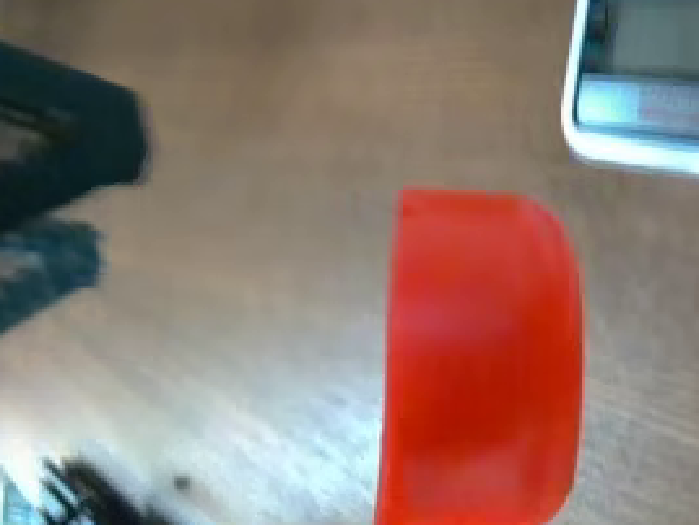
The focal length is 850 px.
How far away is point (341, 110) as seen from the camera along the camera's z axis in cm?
36.6

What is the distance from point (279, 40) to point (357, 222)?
4.60 inches

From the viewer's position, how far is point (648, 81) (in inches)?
8.81

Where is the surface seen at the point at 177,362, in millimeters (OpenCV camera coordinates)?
(-94, 56, 469)

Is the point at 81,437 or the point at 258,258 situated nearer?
the point at 258,258

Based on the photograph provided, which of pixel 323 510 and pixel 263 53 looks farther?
pixel 263 53

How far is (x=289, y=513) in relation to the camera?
368 millimetres

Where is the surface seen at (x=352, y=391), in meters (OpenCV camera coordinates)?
(0.002, 0.053, 0.340)

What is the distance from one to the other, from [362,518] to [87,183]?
8.42 inches

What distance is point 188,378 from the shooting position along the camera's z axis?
45.6cm

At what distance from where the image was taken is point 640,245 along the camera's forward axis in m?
0.239

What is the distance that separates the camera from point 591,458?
0.801 ft

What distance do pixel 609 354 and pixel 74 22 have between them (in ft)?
1.792

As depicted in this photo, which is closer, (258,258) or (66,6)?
(258,258)

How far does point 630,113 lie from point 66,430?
488mm

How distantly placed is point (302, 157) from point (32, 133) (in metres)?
0.238

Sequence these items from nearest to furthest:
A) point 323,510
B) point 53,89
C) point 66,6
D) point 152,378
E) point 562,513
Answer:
point 53,89 → point 562,513 → point 323,510 → point 152,378 → point 66,6

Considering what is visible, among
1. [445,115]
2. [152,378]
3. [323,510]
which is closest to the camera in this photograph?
[445,115]

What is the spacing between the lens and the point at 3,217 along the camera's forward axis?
0.143 m

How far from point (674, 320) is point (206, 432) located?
0.895 ft

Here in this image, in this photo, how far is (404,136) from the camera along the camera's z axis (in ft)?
1.087

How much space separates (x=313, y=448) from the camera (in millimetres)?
358

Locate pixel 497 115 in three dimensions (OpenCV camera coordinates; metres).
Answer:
(0.051, -0.050, 0.292)
